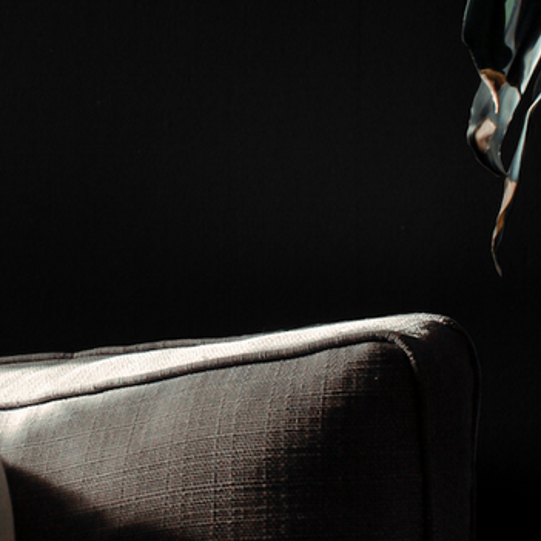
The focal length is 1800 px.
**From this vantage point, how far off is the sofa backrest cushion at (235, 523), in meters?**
1.640 meters

